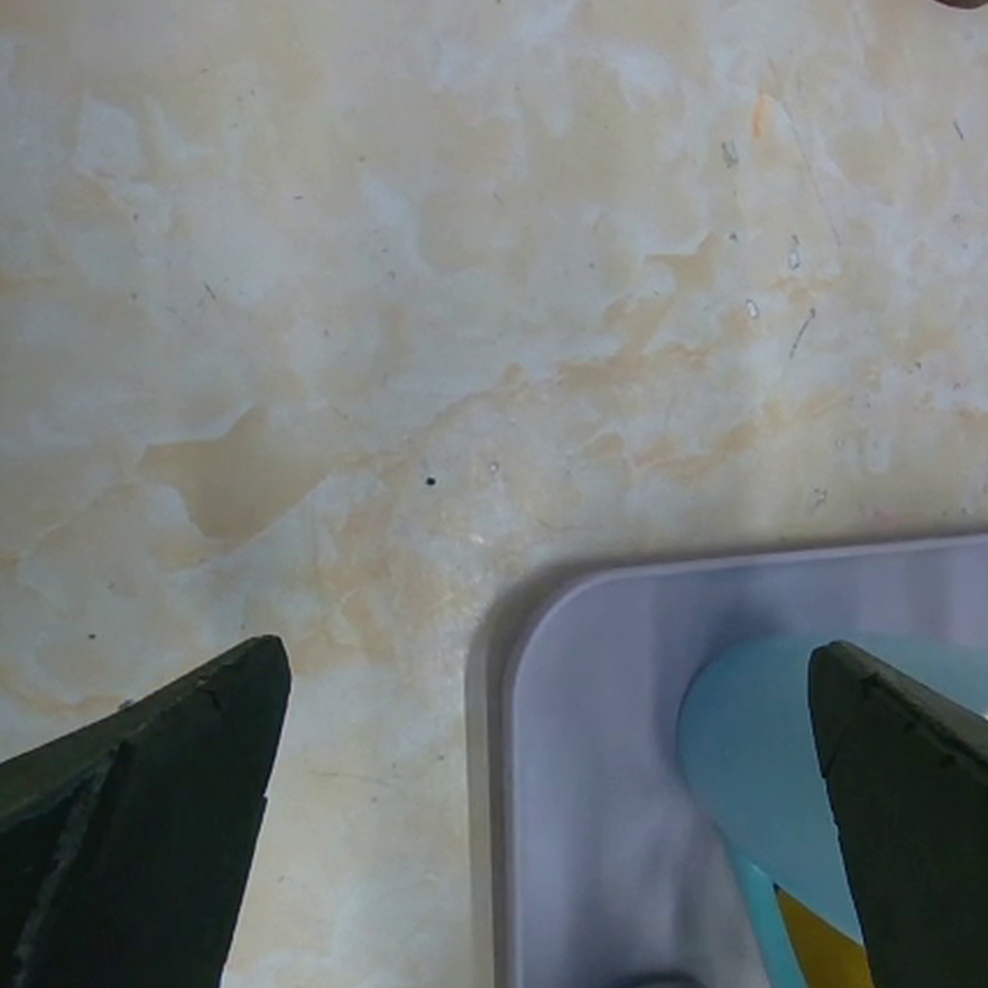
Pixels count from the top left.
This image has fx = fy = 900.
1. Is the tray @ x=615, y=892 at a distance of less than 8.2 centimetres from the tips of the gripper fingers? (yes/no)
no
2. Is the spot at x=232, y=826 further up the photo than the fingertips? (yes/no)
no
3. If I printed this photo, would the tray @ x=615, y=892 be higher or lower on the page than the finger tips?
lower
